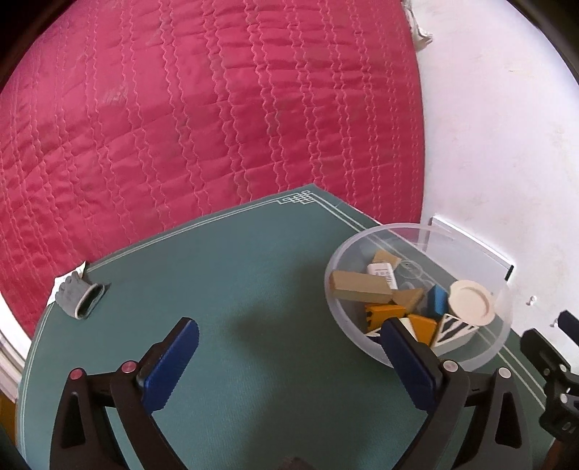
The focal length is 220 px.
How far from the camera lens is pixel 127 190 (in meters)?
0.39

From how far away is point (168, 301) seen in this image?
0.918 ft

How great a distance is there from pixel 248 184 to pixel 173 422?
0.49m

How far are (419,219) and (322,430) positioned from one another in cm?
91.3

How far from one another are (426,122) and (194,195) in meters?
0.83

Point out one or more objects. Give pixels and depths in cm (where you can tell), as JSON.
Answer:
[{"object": "quilted crimson bedspread", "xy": [203, 109], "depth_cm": 38.0}, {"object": "small white box", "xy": [382, 273], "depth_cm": 24.1}, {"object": "small cream plate", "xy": [470, 302], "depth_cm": 18.1}, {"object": "grey glove", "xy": [78, 295]}, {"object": "blue block", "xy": [436, 300], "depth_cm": 18.5}, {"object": "green mat", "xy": [253, 275], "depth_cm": 30.5}]

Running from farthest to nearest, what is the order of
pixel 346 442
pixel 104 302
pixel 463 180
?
pixel 463 180 > pixel 104 302 > pixel 346 442

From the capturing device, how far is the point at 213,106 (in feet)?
1.26

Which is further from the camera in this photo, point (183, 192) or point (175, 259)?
point (183, 192)

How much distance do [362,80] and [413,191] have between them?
0.45 metres

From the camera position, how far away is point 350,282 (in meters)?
0.21

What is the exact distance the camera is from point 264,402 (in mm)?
162

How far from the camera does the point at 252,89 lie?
39.5 centimetres

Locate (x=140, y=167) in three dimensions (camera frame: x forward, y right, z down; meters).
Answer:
(0.387, -0.333, -0.193)

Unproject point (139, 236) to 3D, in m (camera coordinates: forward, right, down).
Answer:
(0.450, -0.366, -0.042)

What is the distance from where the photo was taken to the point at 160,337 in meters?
0.23

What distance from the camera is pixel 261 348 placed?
0.21 meters

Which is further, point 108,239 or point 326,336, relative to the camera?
point 108,239
